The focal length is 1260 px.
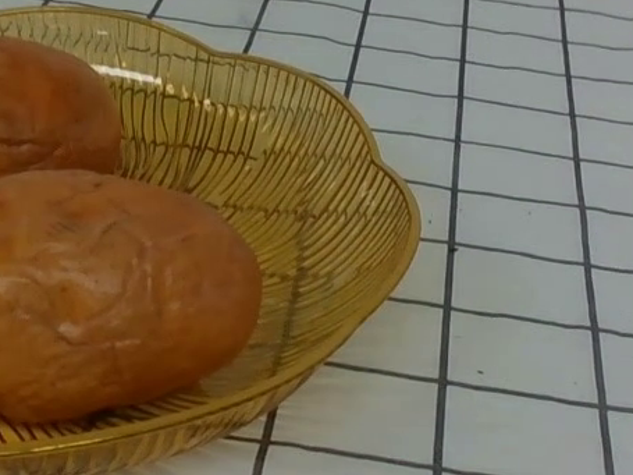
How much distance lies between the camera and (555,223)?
18.54 inches

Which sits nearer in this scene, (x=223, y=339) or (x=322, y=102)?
(x=223, y=339)

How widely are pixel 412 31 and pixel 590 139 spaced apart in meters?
0.121

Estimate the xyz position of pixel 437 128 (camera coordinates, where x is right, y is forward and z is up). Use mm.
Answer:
(50, 529, 45)

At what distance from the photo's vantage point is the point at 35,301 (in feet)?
1.020

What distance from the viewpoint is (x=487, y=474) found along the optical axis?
1.143ft

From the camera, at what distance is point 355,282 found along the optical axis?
0.393m

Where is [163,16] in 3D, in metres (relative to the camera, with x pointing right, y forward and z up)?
(-0.072, 0.605, 0.104)

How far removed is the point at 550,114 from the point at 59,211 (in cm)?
28.5

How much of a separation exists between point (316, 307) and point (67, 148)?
9.4 cm

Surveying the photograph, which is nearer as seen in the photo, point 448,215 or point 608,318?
point 608,318

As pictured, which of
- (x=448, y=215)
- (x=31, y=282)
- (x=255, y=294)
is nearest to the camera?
(x=31, y=282)

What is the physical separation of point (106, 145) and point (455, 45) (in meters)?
0.237

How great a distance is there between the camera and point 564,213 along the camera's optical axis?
478mm

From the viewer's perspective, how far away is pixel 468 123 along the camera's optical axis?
1.760ft

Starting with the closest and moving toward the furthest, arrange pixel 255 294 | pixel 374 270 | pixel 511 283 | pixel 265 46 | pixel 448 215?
pixel 255 294 < pixel 374 270 < pixel 511 283 < pixel 448 215 < pixel 265 46

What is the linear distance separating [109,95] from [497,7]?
0.279 meters

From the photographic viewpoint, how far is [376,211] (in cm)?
41.1

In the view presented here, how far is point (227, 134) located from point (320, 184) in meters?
0.051

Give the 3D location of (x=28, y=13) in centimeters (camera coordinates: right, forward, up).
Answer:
(-10.9, 48.6, 8.5)

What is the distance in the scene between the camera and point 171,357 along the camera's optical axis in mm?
328

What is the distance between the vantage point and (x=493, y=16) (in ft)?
2.110
